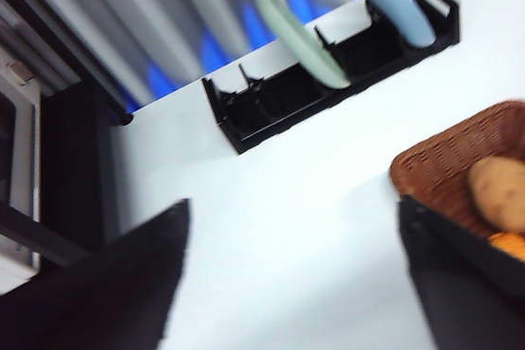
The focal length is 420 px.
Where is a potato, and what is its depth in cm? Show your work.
Location: (505, 185)
Endpoints: (497, 157), (519, 232)
Size in the image = √((519 - 497)² + (232 - 157)²) = 78 px
Physical size ≈ 8.3 cm
Depth = focal length × physical size / size in the image = 420 × 8.3 / 78 = 44.7 cm
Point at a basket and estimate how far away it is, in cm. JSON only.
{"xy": [428, 172], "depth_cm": 53.3}
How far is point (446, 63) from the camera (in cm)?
68.0
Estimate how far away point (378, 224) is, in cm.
54.3
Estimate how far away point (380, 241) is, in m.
0.527
